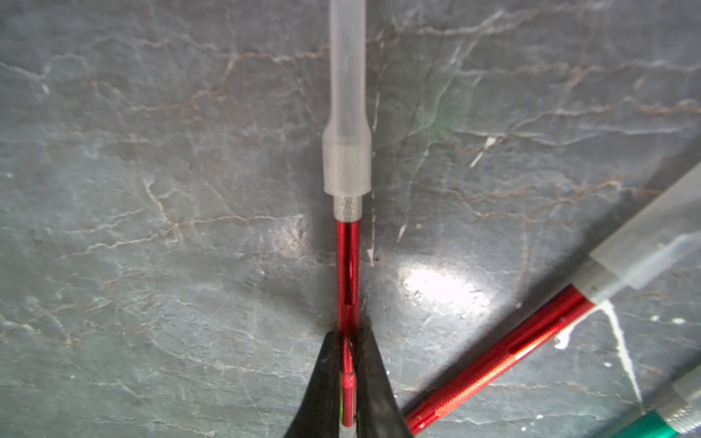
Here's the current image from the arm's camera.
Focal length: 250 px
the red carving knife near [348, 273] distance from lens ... 8.0 cm
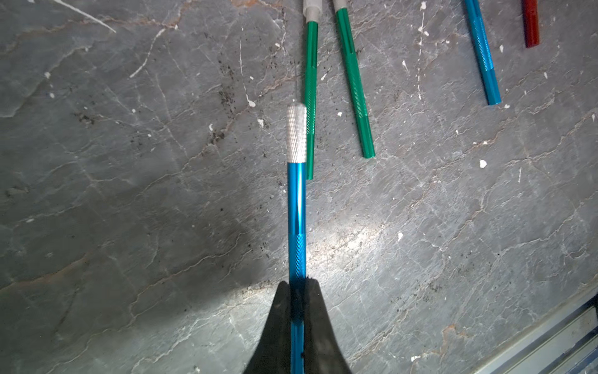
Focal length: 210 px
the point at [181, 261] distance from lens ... 12.3 cm
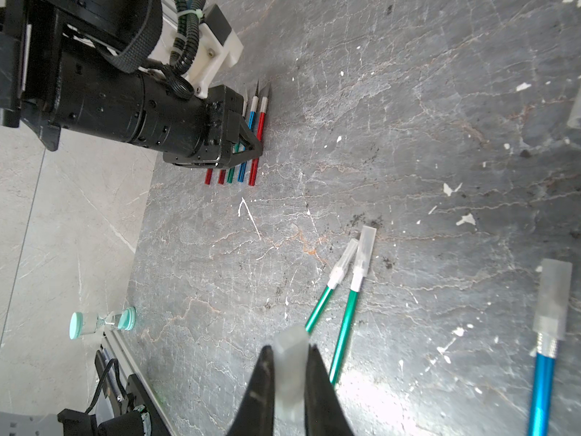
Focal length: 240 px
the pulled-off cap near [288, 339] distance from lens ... 7.7 cm
